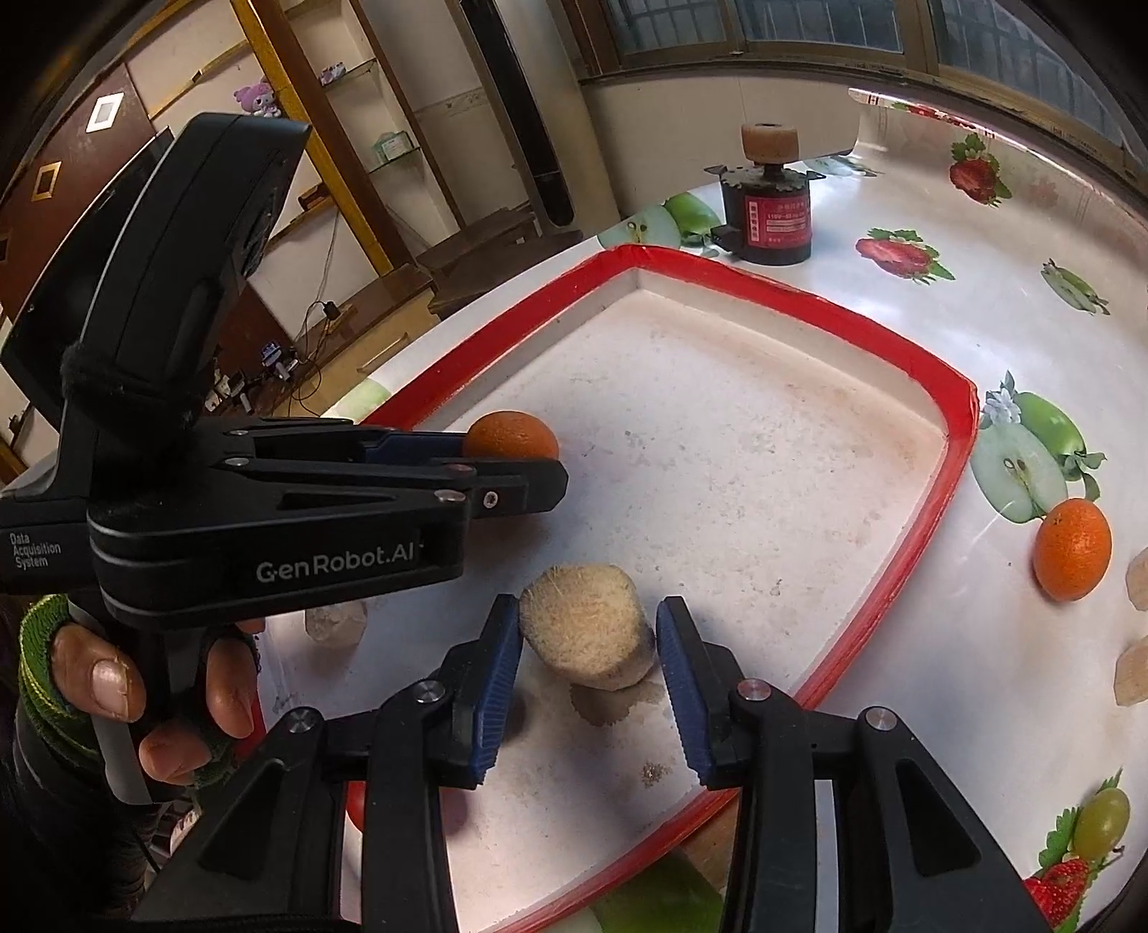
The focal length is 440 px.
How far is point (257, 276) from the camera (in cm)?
131.6
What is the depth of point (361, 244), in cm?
151.0
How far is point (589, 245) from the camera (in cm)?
25.9
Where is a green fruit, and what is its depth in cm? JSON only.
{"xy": [655, 228], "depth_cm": 26.3}
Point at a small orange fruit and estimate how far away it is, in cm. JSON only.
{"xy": [516, 435], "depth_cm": 16.0}
